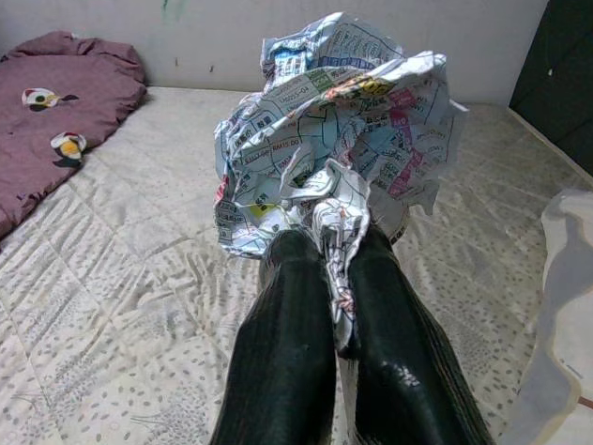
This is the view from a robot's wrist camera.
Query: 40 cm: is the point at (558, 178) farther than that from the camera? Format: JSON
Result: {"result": true}
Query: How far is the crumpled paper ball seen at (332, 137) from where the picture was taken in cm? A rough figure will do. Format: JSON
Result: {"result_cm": 11}
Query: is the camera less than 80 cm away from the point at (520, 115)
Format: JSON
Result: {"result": false}
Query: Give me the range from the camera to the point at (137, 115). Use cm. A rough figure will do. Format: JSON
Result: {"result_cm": 106}
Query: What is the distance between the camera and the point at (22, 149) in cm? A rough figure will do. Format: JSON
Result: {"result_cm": 83}
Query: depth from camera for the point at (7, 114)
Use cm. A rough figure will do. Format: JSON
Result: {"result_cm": 95}
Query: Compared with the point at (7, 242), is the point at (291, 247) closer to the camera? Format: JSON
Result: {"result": true}
